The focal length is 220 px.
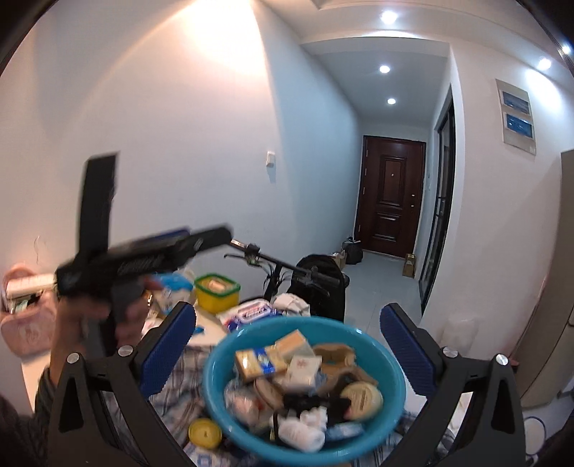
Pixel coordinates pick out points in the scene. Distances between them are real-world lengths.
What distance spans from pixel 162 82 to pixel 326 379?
110.0 centimetres

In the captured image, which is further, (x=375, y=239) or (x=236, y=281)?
(x=375, y=239)

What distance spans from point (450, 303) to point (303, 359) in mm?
1353

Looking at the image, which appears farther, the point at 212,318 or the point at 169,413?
the point at 212,318

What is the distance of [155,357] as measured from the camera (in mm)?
65

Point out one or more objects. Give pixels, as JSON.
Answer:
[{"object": "pink bag", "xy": [25, 323]}, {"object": "yellow lid", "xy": [205, 433]}]

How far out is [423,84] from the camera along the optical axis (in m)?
1.61

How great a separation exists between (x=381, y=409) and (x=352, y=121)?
3.51m

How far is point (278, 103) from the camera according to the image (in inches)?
52.13

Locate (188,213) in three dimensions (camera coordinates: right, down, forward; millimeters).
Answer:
(-452, -122, 942)

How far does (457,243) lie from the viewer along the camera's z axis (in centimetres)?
109.4

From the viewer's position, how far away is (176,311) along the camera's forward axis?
9.4 centimetres

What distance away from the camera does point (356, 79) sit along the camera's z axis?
2.00 metres

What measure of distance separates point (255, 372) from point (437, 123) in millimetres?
3111

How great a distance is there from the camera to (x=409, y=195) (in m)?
3.43

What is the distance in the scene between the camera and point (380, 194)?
12.168ft

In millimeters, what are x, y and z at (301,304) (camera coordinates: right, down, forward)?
(76, 328, 1099)

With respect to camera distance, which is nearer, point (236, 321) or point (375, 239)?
point (236, 321)
